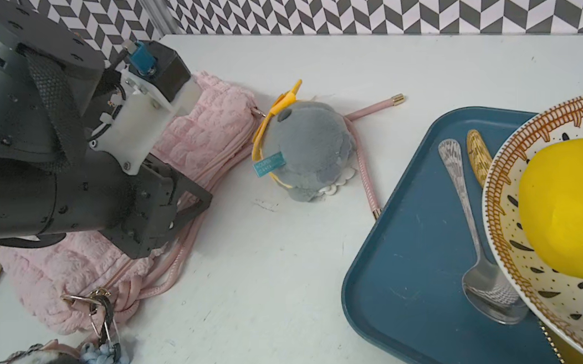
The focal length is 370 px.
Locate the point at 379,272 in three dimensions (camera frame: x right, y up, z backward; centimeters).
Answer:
(6.5, -6.3, -27.4)

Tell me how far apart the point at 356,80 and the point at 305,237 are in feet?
0.739

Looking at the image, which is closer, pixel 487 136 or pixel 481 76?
pixel 487 136

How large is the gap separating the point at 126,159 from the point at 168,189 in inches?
1.50

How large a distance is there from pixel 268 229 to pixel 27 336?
0.813 ft

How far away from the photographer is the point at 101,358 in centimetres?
29.5

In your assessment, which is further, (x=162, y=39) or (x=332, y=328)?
(x=162, y=39)

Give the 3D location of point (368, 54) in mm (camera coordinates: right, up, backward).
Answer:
(101, 155, -491)

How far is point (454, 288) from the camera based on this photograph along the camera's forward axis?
247 millimetres

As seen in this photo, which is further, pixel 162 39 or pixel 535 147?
pixel 162 39

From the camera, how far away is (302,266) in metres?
0.302

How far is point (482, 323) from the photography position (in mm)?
228

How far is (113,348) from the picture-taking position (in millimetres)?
303

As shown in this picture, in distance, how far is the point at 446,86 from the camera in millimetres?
400

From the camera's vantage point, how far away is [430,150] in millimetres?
337

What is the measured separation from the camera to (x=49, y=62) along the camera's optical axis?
0.589ft

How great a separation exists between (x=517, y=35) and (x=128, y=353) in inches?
19.54
